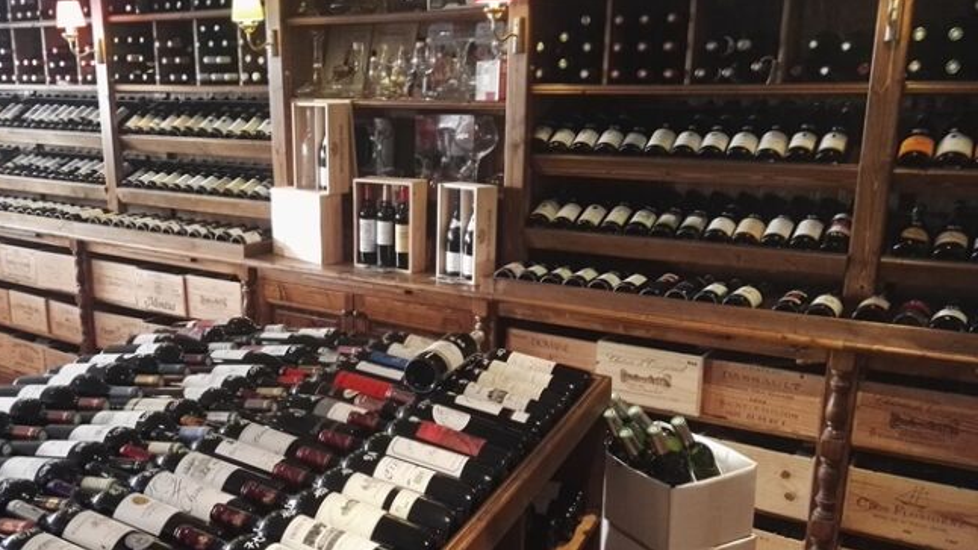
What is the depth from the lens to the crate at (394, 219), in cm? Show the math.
Opposite edges: (390, 177), (390, 270)
Real span across the line of sight: about 36.6 cm
Span in the image = 270 - 177 = 93 px
Focal length: about 860 px
Depth = focal length * real span / span in the image = 860 * 36.6 / 93 = 338.5 cm
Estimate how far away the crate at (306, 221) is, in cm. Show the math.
Opposite edges: (306, 189), (306, 263)
Real span across the line of sight: about 30.3 cm
Span in the image = 263 - 189 = 74 px
Depth = focal length * real span / span in the image = 860 * 30.3 / 74 = 352.1 cm
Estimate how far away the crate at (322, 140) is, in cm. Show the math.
Opposite edges: (322, 99), (322, 191)
Real span across the line of sight: about 36.4 cm
Span in the image = 191 - 99 = 92 px
Depth = focal length * real span / span in the image = 860 * 36.4 / 92 = 340.3 cm
